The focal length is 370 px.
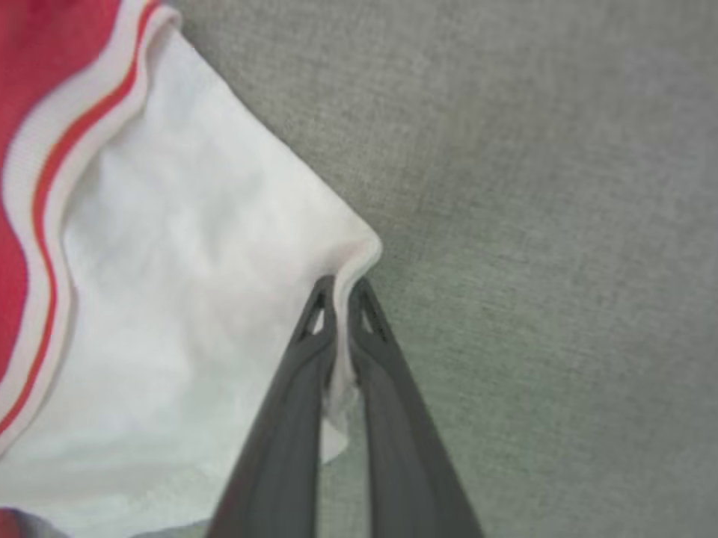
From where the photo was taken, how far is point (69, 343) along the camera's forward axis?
103 mm

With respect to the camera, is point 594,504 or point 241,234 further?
point 594,504

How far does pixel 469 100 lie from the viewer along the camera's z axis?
0.107 meters

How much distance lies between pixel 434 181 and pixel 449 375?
0.062m

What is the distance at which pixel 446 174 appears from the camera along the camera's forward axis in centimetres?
11.0

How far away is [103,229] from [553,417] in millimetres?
154

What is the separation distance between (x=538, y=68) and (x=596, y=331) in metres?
0.085

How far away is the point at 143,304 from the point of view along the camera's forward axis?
4.08 inches

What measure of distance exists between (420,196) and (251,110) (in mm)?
56

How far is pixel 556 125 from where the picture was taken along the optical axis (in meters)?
0.111

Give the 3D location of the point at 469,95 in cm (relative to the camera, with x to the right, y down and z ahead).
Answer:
(3.2, -5.1, 10.7)

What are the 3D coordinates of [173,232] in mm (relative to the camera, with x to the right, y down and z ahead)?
(-54, -11, 102)

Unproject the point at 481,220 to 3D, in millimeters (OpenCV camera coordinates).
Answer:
(37, -15, 113)

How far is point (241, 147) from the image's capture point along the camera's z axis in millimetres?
101

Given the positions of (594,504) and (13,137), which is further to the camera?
(594,504)

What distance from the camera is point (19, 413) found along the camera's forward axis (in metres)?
0.103

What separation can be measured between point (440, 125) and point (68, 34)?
0.105 metres

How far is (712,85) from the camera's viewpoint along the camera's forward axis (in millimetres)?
114

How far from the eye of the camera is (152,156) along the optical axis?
9.8 cm

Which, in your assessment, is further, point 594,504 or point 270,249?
point 594,504

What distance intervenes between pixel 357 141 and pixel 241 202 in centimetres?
3.8
